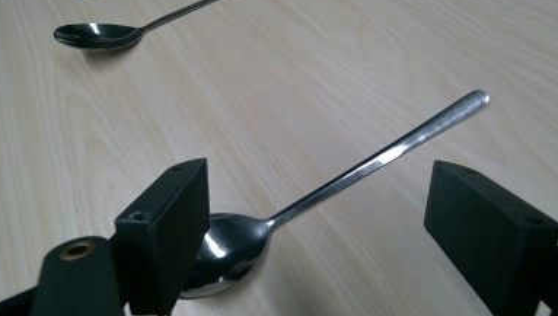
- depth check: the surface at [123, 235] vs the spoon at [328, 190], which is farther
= spoon at [328, 190]
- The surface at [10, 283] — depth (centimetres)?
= 14.7
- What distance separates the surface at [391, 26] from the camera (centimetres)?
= 20.0
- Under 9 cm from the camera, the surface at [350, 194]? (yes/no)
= no
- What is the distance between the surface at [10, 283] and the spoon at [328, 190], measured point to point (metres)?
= 0.152
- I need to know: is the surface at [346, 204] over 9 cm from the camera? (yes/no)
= yes
